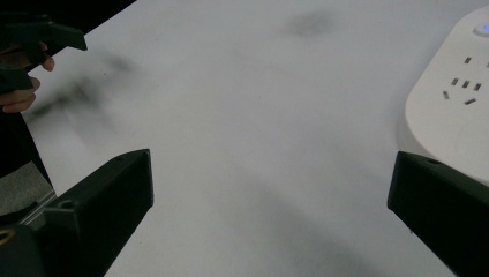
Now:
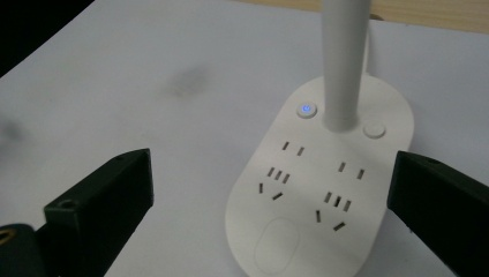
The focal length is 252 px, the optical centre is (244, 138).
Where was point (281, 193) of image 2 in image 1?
[475, 99]
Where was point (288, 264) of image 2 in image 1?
out of view
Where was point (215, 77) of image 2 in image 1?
[341, 19]
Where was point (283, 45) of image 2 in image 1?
out of view
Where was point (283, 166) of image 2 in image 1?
[469, 77]
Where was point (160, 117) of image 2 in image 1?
[284, 52]
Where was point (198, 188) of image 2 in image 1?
[343, 110]
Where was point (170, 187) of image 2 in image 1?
[307, 109]
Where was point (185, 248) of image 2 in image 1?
[337, 160]
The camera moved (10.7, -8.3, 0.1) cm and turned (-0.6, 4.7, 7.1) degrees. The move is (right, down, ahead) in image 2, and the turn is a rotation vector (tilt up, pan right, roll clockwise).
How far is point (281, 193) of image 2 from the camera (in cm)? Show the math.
In image 1: (475, 99)
Lens distortion: small
Corrected for the turn = (475, 99) rotated by (0.6, -4.7, -7.1) degrees = (434, 74)
Shift in x = 434 - 281 = 153 px
Pixels from centre = 434 - 244 = 190 px
Depth = (focal length × move right - pixels from centre × move ahead) / shift = (252 × 10.7 - 190 × 0.1) / 153 = (2696.4 - 19) / 153 = 2677.4 / 153 = 17.5 cm
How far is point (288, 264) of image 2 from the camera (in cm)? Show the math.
In image 1: out of view, so can't triangulate
Estimated depth ≈ 14.8 cm
